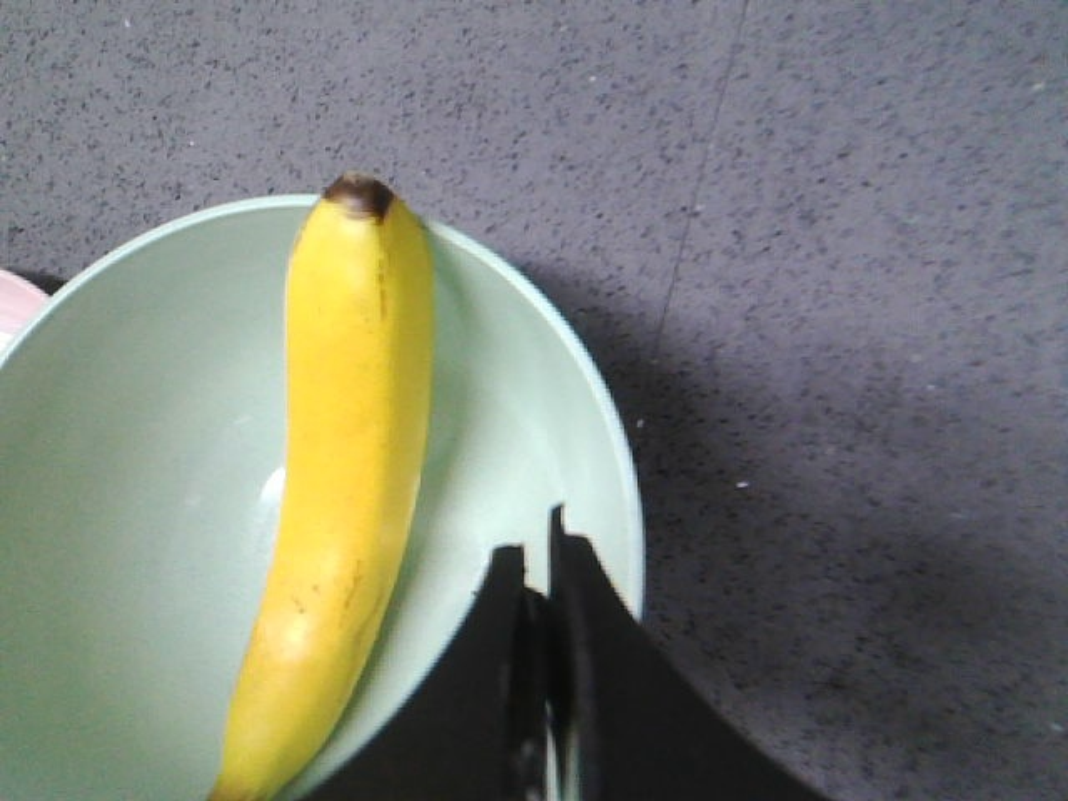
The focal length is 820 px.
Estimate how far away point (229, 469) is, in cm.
29.4
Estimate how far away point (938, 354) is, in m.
0.294
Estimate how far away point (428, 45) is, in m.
0.361
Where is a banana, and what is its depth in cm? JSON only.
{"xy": [361, 267], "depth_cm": 20.9}
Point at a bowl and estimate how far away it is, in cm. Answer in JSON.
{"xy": [142, 384], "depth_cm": 26.4}
